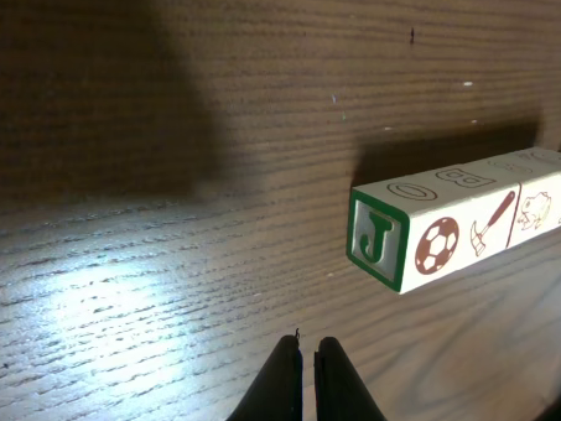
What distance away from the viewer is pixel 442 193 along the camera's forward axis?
0.446 ft

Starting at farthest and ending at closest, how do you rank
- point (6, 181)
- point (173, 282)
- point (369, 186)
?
point (369, 186)
point (173, 282)
point (6, 181)

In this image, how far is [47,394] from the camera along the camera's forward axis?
0.11 metres

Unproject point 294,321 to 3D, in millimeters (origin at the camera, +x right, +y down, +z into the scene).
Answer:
(5, 42, 151)

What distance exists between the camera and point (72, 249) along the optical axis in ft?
0.34

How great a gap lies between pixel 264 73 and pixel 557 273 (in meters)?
0.27

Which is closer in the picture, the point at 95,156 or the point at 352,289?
the point at 95,156

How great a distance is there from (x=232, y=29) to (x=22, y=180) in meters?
0.06

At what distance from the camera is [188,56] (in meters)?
0.10

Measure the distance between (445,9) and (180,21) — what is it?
94mm

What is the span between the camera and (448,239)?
0.437ft

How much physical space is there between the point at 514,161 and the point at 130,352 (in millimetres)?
166

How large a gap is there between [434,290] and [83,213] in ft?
0.53

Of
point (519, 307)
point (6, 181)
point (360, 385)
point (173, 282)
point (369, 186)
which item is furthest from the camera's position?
point (519, 307)

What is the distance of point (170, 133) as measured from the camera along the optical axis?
0.11 meters

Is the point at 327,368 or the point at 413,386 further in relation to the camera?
the point at 413,386

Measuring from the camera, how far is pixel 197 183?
11.4cm

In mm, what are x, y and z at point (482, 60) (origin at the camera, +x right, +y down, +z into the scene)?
(81, -61, 156)

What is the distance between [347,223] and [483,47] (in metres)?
0.09

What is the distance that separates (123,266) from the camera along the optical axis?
4.39 inches

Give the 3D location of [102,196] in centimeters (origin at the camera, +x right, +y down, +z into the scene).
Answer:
(-4.4, -0.4, 10.3)

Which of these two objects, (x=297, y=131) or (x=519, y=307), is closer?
(x=297, y=131)

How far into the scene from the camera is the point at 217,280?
0.13 metres
